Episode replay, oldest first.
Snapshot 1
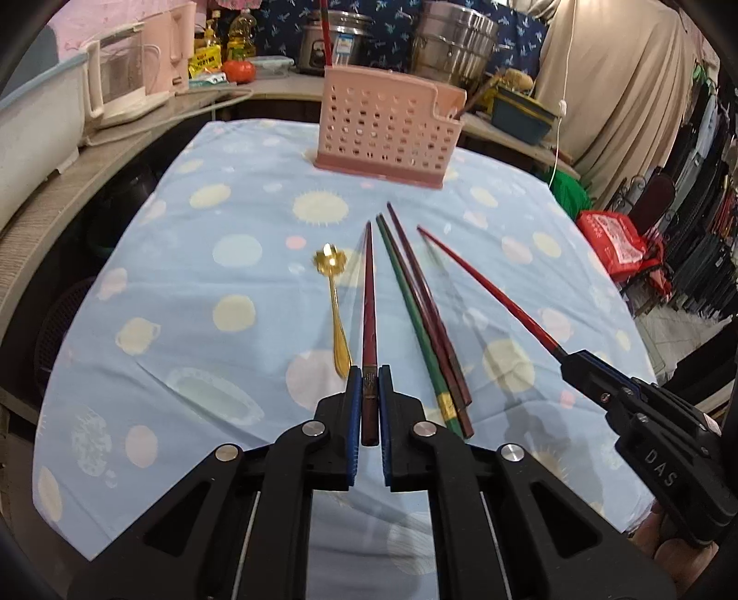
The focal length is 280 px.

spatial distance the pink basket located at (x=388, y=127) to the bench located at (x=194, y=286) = 29 cm.
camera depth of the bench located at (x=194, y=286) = 21 cm.
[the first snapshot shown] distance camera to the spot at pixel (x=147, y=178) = 43 cm.
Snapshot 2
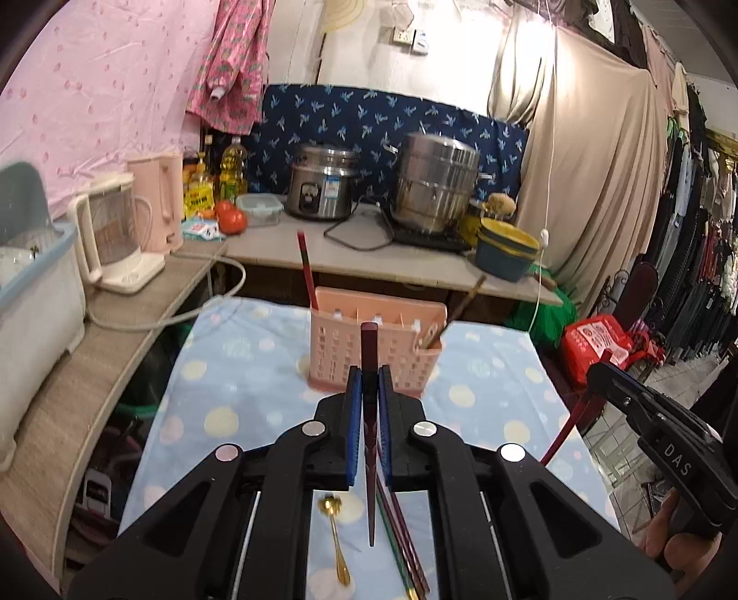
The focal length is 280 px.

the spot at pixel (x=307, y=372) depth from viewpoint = 45 cm.
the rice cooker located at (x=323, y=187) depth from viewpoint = 88 cm.
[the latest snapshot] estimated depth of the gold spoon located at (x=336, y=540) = 23 cm.
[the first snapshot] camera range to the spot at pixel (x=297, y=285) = 23 cm.
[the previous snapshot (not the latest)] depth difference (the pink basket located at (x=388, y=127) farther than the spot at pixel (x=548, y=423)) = 13 cm.
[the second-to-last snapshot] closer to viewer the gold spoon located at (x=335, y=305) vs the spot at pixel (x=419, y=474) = The spot at pixel (x=419, y=474).
